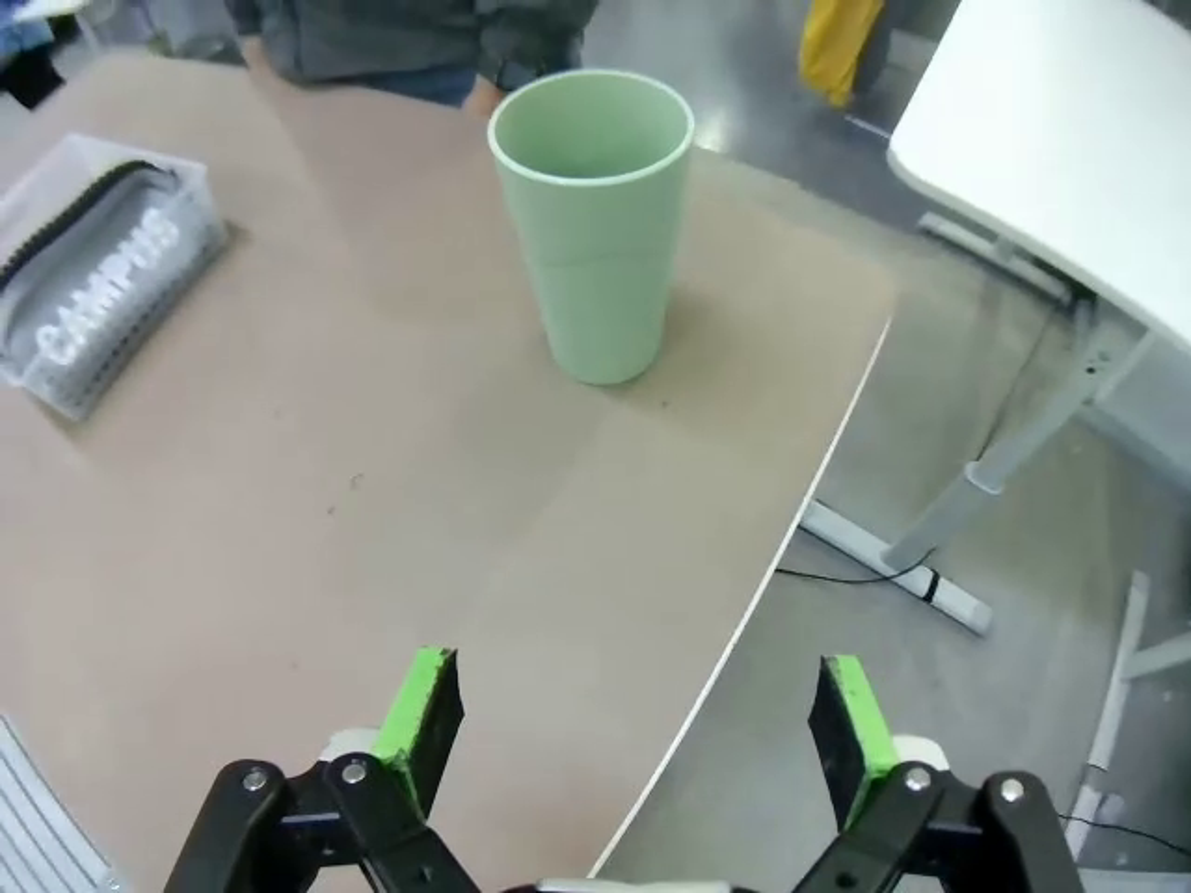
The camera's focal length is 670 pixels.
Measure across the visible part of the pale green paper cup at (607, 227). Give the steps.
True span ≈ 7.5 cm
Endpoints: (508, 213), (676, 238)
Span in pixels = sqrt((676 - 508)^2 + (238 - 213)^2) = 170 px
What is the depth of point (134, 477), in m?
0.376
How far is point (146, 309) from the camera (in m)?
0.418
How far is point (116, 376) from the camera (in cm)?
41.5
